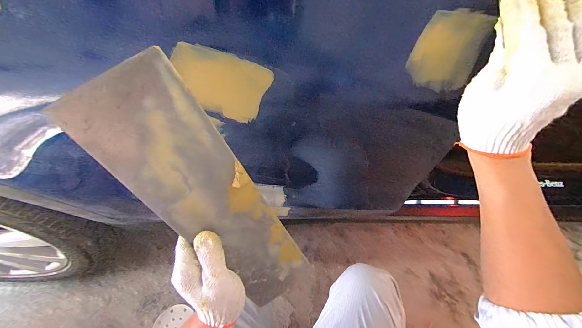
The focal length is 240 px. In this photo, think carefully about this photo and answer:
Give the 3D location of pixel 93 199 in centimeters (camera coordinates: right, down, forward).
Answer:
(-44.8, 7.9, 55.6)

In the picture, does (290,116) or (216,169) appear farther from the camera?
(290,116)

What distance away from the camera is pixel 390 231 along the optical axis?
42.20 inches

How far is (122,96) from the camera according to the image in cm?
19.3

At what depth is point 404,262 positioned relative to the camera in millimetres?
1020

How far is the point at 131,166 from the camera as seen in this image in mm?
219

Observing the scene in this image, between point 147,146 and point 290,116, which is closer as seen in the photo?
point 147,146

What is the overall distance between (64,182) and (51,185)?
0.81 inches

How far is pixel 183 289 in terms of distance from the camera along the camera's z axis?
0.269 metres

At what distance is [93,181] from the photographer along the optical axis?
0.539 metres

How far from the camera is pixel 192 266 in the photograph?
0.885ft

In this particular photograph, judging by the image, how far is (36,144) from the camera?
91.0 cm

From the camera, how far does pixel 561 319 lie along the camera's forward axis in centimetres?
22.5

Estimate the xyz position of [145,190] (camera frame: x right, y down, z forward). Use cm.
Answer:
(-13.7, 2.5, 23.1)

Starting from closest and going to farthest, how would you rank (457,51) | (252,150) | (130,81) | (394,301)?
1. (130,81)
2. (457,51)
3. (252,150)
4. (394,301)

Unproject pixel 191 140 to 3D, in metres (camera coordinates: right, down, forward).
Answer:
(-0.092, -0.022, 0.226)

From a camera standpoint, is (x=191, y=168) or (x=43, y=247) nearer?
(x=191, y=168)

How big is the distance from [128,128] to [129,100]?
0.023 m

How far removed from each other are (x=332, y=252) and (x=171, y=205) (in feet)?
2.913

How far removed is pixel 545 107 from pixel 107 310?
1217mm

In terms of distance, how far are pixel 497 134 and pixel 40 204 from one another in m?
0.785

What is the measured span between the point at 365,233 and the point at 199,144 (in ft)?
3.277

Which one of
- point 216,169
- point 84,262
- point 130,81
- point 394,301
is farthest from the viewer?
point 84,262
